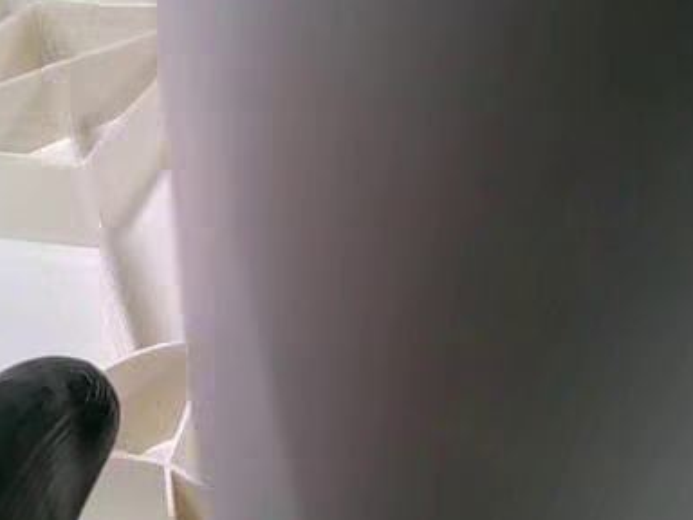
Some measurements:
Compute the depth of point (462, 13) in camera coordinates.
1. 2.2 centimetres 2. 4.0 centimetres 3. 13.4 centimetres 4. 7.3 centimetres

2

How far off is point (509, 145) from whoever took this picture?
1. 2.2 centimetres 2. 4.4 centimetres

2

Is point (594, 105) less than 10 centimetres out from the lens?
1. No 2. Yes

2

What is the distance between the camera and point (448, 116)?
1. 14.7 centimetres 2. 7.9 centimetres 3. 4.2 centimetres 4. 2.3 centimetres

3

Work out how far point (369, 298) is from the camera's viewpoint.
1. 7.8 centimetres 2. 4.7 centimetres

2

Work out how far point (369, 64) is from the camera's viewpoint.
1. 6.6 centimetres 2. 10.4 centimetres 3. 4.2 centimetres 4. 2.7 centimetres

3

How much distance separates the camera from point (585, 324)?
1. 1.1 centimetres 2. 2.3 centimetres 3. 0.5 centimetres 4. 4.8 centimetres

4

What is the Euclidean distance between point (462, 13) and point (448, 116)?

0.5 centimetres.

